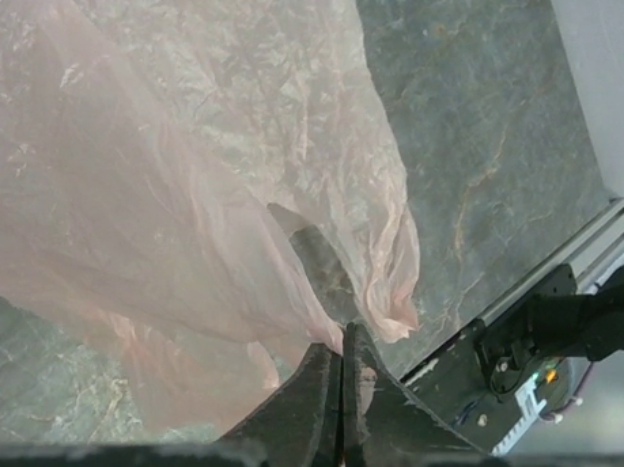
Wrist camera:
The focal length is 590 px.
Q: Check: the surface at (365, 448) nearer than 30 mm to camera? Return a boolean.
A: false
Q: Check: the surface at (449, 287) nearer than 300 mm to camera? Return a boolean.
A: false
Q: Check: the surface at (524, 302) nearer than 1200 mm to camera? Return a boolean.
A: true
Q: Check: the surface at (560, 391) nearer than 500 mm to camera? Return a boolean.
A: false
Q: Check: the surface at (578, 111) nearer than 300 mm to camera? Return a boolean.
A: false
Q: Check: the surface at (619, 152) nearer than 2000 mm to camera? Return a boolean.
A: true
